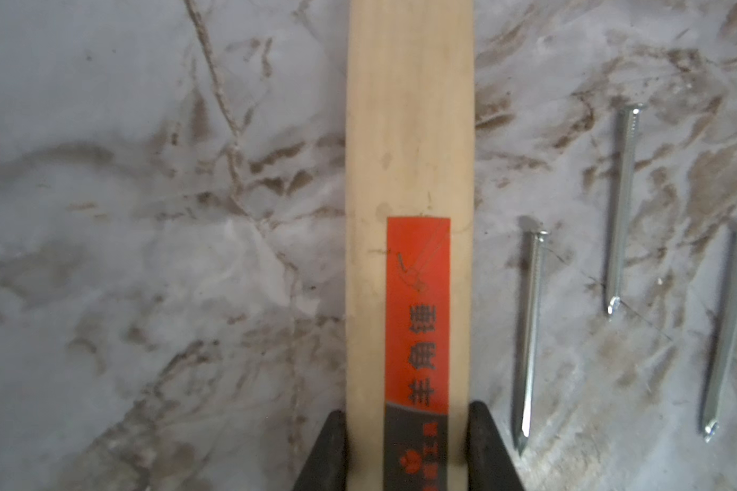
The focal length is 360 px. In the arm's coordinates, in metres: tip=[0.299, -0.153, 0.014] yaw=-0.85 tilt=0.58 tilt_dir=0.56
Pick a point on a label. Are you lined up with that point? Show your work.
Label: at (414, 479)
Spot straight below the gripper: (389, 428)
Gap right in the image: about 0.003 m
Gap up in the image: about -0.001 m
Image right, in the arm's axes = (cos(yaw), sin(yaw)) = (cos(-0.85), sin(-0.85)) = (0.660, -0.751)
Image up, in the arm's axes = (-sin(yaw), cos(yaw)) = (0.751, 0.660)
Move = gap right * image right + gap up * image up = 0.003 * (0.660, -0.751) + (-0.001) * (0.751, 0.660) = (0.001, -0.003) m
New position = tip + move = (0.299, -0.153) + (0.001, -0.003) = (0.300, -0.156) m
Length of the move = sqrt(0.001^2 + (-0.003)^2) = 0.003 m
Lined up (within 0.02 m)? 0.003 < 0.02, so yes
